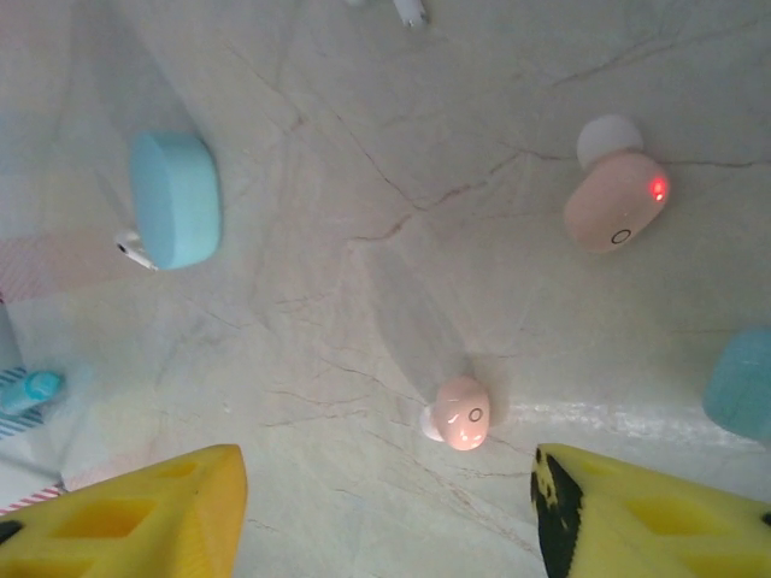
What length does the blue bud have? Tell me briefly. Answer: I'd guess 2.2 in.
